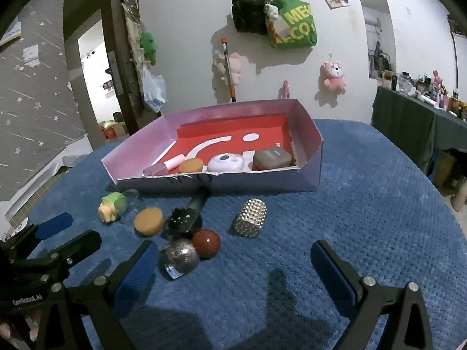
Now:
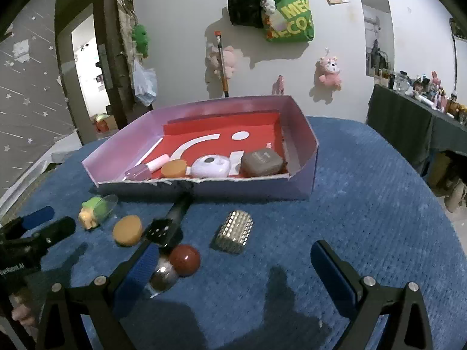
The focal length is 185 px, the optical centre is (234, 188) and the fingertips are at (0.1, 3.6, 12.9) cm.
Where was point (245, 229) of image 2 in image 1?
[260, 214]
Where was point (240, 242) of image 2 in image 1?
[257, 224]
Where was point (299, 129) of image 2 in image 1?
[306, 130]
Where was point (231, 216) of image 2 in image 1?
[248, 203]
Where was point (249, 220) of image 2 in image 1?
[263, 207]
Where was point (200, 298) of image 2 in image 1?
[220, 278]
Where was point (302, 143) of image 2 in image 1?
[308, 142]
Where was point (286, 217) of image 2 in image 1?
[297, 205]
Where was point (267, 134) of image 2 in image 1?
[275, 135]
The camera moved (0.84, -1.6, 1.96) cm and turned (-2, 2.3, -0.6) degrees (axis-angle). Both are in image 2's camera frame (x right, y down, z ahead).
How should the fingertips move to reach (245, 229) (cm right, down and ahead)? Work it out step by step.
In image 1: (260, 214)
Lens distortion: small
With the camera's turn undone = (260, 214) rotated by (2, -2.3, 0.6) degrees = (252, 208)
Disparity in y = 208 - 229 = -21 px
Pixels from centre = 208 - 188 = 20 px
Depth = (focal length * move down - pixels from centre * move ahead) / disparity = (185 * (-1.6) - 20 * 1.96) / (-21) = (-296 - 39.2) / (-21) = -335.2 / (-21) = 16.0 cm
Right of the camera = (x - centre x) * depth / focal length = (245 - 234) * 16.0 / 185 = 1.0 cm
Down from the camera = (y - centre y) * depth / focal length = (229 - 188) * 16.0 / 185 = 3.5 cm
From the fingertips = (right, down, depth) - fingertips = (1.0, 3.5, 16.0) - (0.1, 3.6, 12.9) = (0.9, -0.1, 3.1) cm
Is that point where the fingertips would close? no
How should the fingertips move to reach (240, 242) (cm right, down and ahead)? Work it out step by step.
In image 1: (257, 224)
Lens distortion: small
With the camera's turn undone = (257, 224) rotated by (2, -2.3, 0.6) degrees = (249, 217)
Disparity in y = 217 - 242 = -25 px
Pixels from centre = 217 - 188 = 29 px
Depth = (focal length * move down - pixels from centre * move ahead) / disparity = (185 * (-1.6) - 29 * 1.96) / (-25) = (-296 - 56.84) / (-25) = -352.84 / (-25) = 14.1 cm
Right of the camera = (x - centre x) * depth / focal length = (240 - 234) * 14.1 / 185 = 0.5 cm
Down from the camera = (y - centre y) * depth / focal length = (242 - 188) * 14.1 / 185 = 4.1 cm
From the fingertips = (right, down, depth) - fingertips = (0.5, 4.1, 14.1) - (0.1, 3.6, 12.9) = (0.4, 0.5, 1.2) cm
Is that point where the fingertips would close? maybe
